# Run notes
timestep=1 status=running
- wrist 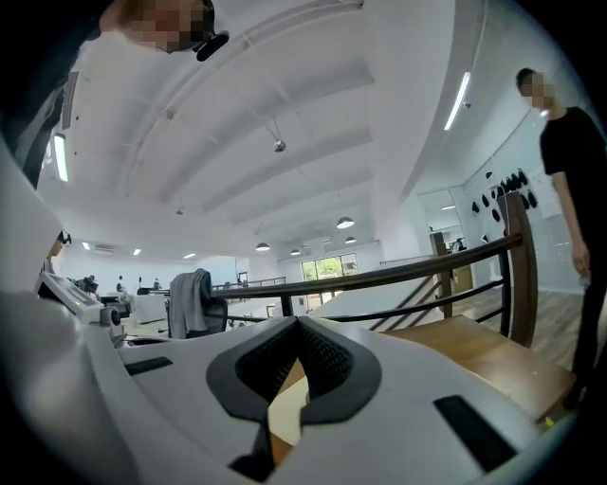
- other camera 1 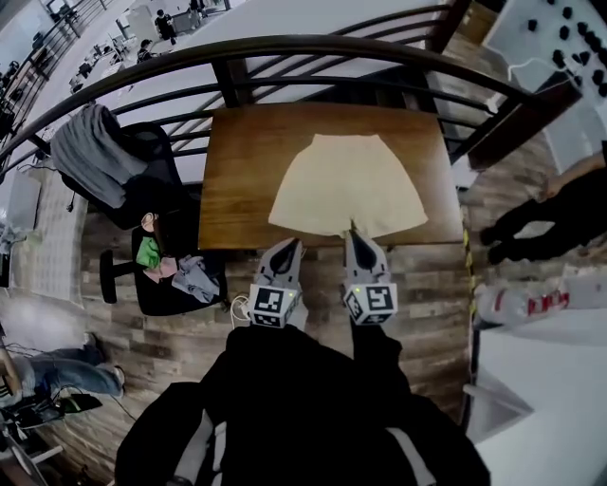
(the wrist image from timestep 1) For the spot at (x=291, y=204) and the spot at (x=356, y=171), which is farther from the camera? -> spot at (x=291, y=204)
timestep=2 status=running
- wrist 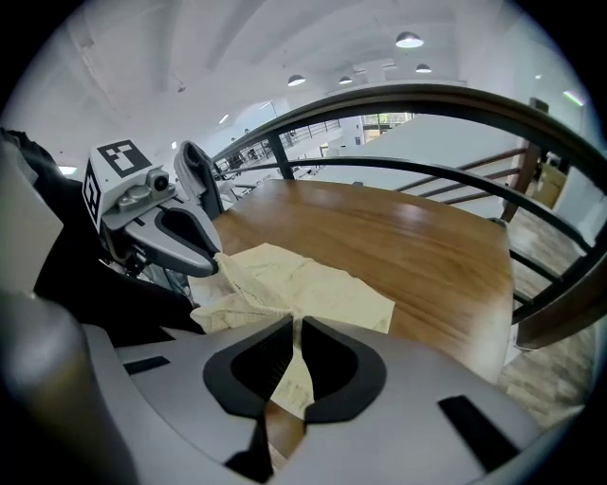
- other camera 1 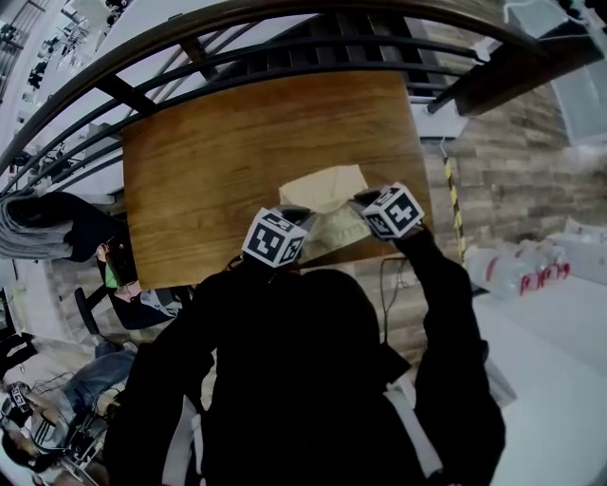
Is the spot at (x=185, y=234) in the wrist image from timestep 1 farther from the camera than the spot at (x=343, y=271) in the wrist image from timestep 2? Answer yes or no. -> yes
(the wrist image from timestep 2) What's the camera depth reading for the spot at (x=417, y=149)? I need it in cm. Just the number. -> 115
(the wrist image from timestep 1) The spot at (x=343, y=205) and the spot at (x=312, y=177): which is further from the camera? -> spot at (x=343, y=205)
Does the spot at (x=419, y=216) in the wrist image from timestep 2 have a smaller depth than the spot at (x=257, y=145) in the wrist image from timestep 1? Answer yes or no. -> yes
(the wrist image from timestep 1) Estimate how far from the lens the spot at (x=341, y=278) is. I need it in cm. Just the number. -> 75
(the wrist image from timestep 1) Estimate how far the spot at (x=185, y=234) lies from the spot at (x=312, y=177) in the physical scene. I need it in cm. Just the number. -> 447
